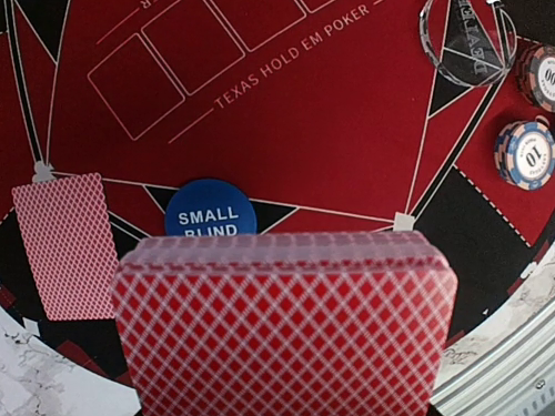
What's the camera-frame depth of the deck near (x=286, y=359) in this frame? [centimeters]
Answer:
6.4 cm
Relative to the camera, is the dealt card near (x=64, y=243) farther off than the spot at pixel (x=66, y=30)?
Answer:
yes
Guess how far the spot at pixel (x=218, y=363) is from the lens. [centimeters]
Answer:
6.5 cm
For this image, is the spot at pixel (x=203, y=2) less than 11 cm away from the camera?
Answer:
no
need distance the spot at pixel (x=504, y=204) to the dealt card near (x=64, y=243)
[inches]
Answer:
10.5 in
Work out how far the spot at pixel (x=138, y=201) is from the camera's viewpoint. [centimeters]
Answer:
19.2 cm
